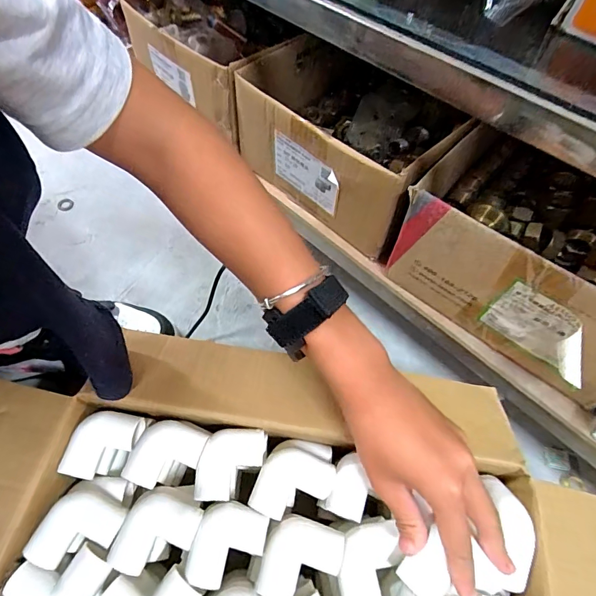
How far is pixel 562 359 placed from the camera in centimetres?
31.7

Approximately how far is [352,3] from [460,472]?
32.3cm

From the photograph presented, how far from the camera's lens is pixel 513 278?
12.88 inches

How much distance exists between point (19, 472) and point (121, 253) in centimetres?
34.0

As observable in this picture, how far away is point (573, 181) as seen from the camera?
40.5 centimetres

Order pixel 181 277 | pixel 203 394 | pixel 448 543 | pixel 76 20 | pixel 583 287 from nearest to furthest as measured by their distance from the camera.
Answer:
pixel 76 20, pixel 448 543, pixel 583 287, pixel 203 394, pixel 181 277

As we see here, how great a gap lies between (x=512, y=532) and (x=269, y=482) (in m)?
0.181

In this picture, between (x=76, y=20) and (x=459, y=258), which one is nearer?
(x=76, y=20)

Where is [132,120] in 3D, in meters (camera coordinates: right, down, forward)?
(-0.099, -0.106, 0.224)

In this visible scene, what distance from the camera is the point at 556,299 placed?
31.4 centimetres

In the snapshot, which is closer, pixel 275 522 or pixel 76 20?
pixel 76 20

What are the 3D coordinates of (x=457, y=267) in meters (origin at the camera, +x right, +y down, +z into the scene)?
(0.137, -0.027, 0.358)

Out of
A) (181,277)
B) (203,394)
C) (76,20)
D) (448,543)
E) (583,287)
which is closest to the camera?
(76,20)

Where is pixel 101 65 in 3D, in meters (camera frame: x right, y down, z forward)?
(-0.101, -0.120, 0.190)

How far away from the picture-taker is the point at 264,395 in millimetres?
346

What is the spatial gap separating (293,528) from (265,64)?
484 mm

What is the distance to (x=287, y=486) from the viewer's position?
32.7 centimetres

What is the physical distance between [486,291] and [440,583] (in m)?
0.219

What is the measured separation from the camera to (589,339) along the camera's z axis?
0.317 meters

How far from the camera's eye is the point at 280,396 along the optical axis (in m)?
0.345

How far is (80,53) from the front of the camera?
0.178m

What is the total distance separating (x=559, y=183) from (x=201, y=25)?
44.2 cm

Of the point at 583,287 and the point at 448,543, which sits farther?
the point at 583,287
